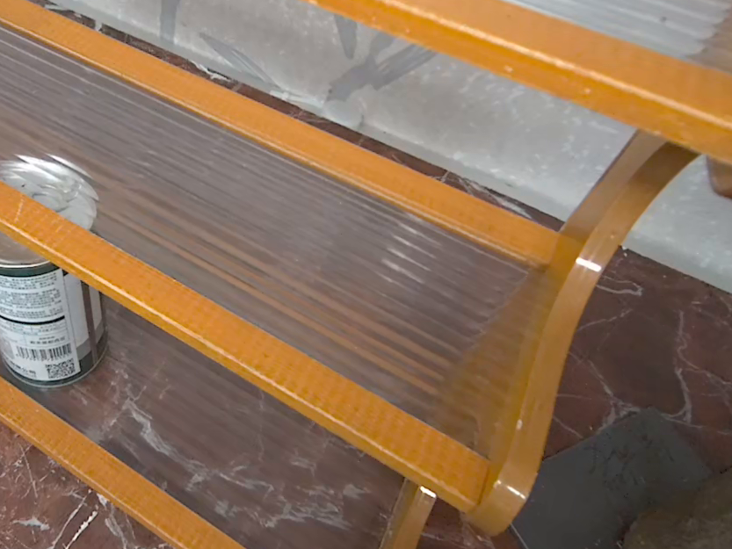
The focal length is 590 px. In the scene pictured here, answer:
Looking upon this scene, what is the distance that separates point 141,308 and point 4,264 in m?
0.084

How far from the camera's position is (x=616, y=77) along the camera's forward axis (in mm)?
167

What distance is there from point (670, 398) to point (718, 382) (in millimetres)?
43

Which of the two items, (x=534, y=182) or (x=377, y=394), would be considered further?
(x=534, y=182)

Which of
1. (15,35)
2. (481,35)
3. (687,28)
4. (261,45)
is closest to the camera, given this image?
(481,35)

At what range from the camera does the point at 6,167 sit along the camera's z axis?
0.278 metres

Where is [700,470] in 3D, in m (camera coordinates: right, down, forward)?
(0.207, 0.119, 0.472)

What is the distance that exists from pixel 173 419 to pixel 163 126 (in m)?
0.180

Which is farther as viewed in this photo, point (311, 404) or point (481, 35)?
point (311, 404)

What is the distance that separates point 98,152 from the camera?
299 mm

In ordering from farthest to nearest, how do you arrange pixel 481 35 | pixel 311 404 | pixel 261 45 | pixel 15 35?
1. pixel 261 45
2. pixel 15 35
3. pixel 311 404
4. pixel 481 35

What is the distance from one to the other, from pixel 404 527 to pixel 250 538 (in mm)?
89

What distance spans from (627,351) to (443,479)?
1.050 feet

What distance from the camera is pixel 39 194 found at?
274 mm

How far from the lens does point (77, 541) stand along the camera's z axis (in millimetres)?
323

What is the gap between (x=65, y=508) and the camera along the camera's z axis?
0.330 m

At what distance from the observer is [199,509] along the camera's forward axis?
0.353 meters

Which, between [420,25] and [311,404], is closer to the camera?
[420,25]

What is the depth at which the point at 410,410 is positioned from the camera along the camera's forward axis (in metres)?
0.262

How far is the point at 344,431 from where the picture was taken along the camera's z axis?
0.802ft

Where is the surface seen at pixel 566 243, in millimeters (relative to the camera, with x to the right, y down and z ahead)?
(86, -14, 312)

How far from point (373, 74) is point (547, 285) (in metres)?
0.355

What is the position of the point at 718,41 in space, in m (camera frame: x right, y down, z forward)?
(0.090, -0.059, 0.193)
